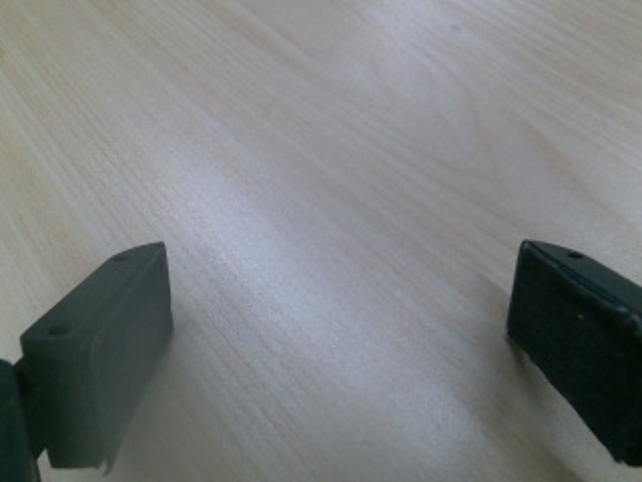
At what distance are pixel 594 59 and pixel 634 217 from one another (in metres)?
0.064

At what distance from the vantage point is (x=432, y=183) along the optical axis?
0.407 ft

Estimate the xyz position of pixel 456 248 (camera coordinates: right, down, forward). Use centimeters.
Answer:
(3.5, 0.2, 11.4)

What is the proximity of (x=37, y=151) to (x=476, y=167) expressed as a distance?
13.0 centimetres

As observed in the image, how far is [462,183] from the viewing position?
0.408 ft

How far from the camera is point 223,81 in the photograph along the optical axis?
142mm

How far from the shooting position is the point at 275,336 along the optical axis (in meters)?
0.102

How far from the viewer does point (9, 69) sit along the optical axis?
0.471 feet

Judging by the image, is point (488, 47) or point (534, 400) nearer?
point (534, 400)

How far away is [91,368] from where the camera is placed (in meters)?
0.059

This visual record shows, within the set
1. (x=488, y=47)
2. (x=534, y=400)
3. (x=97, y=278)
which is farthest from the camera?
(x=488, y=47)

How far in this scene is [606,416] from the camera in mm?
69

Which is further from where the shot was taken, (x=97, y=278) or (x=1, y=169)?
(x=1, y=169)

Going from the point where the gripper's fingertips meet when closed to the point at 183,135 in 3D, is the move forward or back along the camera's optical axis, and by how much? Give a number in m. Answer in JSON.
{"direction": "forward", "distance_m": 0.018}

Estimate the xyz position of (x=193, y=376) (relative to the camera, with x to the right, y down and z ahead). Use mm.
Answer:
(-29, 30, 96)

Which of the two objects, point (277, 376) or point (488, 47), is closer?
point (277, 376)

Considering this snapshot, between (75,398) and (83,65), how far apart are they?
12.8cm

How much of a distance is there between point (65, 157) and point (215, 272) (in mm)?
61

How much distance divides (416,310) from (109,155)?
0.319 feet

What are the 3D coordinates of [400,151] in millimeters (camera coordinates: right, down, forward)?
(23, -26, 129)

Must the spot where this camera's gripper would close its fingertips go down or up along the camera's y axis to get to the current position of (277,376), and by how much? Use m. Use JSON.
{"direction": "down", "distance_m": 0.024}

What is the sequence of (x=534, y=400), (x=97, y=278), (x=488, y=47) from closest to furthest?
(x=97, y=278) → (x=534, y=400) → (x=488, y=47)

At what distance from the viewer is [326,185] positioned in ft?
0.403

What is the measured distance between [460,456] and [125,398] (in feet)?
0.219

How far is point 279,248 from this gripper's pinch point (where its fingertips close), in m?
0.015

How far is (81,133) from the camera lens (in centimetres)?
13.0

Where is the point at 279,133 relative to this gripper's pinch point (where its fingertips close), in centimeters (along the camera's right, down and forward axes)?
(-1.6, -3.9, 1.9)
